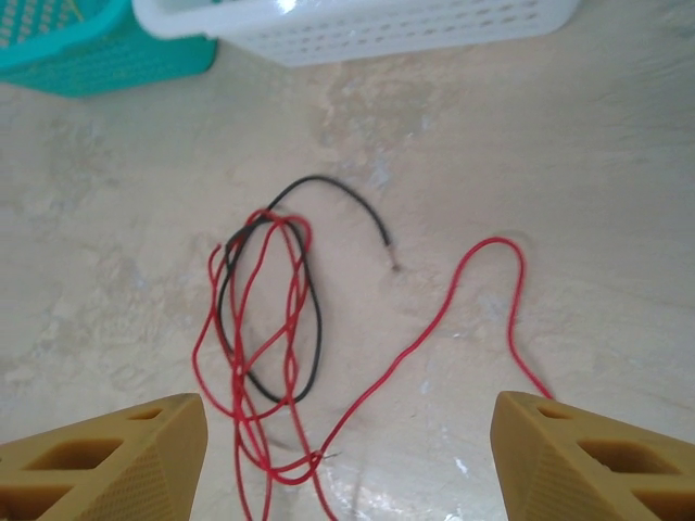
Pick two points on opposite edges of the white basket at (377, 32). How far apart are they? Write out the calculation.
Real size ≈ 22.0 cm
Opposite edges: (152, 33), (546, 33)
Size in the image = 546 − 152 = 394 px
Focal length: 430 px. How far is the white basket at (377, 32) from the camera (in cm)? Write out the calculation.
Depth = focal length × real size / size in the image = 430 × 22.0 / 394 = 24.0 cm
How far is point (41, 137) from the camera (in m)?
0.45
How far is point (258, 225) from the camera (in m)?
0.31
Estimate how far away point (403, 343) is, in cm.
25.3
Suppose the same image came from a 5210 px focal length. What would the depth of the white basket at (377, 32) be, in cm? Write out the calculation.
Depth = focal length × real size / size in the image = 5210 × 22.0 / 394 = 290.9 cm
